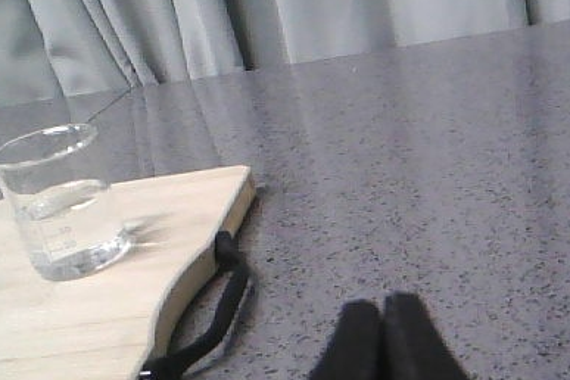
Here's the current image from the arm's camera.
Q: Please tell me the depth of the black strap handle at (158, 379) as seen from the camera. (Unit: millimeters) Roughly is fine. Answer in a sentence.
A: The camera is 257 millimeters from the black strap handle at (158, 379).
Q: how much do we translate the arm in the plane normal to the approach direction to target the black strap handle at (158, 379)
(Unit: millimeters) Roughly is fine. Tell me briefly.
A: About 80 millimeters to the left and 94 millimeters down.
